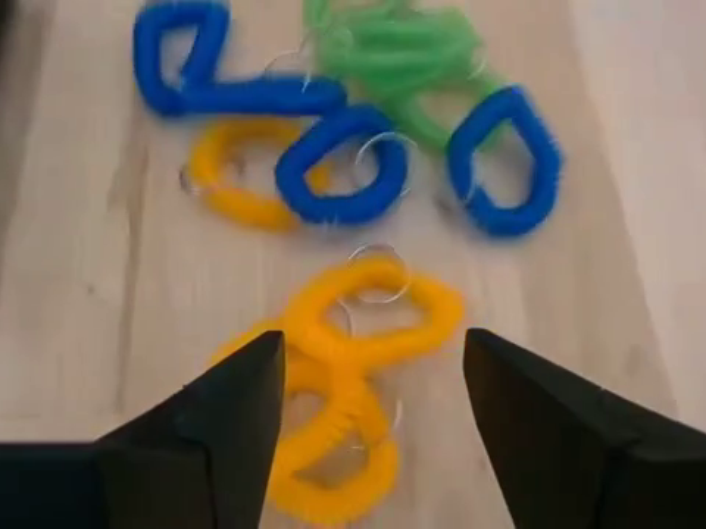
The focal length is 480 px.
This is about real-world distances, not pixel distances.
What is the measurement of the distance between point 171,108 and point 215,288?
0.248 feet

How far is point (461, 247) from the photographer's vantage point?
0.184 meters

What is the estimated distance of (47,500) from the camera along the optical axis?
0.111 ft

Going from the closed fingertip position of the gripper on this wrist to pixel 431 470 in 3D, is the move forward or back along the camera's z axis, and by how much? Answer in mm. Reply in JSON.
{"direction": "forward", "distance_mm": 46}

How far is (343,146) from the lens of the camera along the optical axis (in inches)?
7.60

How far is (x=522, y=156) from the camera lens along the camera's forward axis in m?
0.200

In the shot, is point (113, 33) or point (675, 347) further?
point (113, 33)

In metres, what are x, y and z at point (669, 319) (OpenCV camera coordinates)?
(0.117, 0.021, 0.182)

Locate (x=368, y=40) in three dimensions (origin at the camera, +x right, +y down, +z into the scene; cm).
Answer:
(0.6, -9.2, 19.5)

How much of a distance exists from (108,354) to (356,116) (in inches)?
4.90

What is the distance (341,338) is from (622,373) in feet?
0.335

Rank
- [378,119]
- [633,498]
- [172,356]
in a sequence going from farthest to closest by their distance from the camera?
[378,119], [172,356], [633,498]

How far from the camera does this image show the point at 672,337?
0.590 feet

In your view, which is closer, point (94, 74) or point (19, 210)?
point (19, 210)

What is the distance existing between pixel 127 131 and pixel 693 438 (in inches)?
7.78

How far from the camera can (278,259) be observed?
175 mm

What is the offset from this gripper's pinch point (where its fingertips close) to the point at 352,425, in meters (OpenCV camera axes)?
(-0.005, 0.032, 0.041)

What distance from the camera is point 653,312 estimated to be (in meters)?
0.183

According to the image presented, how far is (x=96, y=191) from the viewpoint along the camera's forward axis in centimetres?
17.6

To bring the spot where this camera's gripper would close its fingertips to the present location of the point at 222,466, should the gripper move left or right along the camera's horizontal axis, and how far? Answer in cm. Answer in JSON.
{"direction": "left", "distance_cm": 2.2}

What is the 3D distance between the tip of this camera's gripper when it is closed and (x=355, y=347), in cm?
4.5

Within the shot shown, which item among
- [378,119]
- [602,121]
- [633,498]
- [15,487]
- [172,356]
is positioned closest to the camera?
[15,487]

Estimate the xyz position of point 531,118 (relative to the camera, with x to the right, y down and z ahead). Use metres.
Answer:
(0.069, -0.057, 0.188)

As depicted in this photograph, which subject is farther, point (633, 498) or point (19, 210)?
point (19, 210)

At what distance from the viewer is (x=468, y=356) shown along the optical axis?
10.3 cm

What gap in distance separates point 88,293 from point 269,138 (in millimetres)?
90

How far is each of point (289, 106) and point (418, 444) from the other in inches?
5.14
